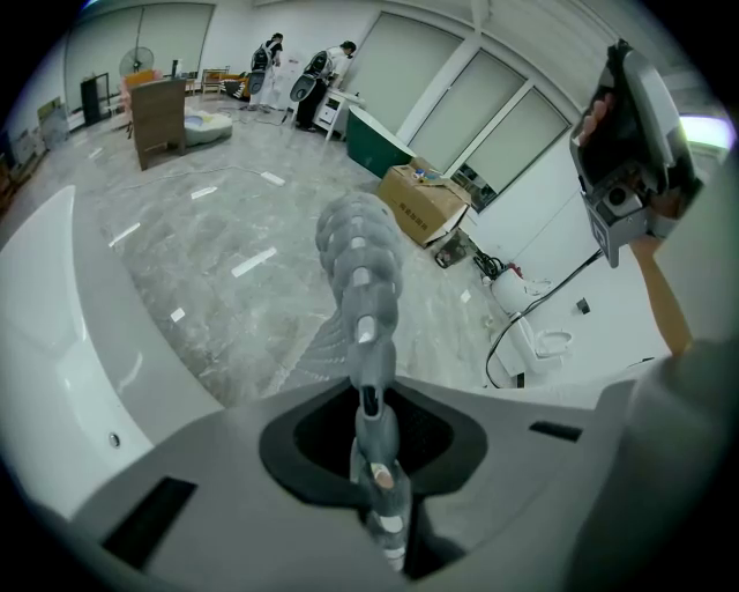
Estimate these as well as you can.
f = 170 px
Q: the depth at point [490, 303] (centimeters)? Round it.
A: 205 centimeters
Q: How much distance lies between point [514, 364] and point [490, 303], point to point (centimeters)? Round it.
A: 86 centimeters
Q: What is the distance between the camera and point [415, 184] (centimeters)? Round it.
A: 148 centimeters
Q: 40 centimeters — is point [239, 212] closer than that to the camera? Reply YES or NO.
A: NO
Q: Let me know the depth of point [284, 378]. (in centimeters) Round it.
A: 71 centimeters
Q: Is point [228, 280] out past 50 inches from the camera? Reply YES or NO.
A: NO
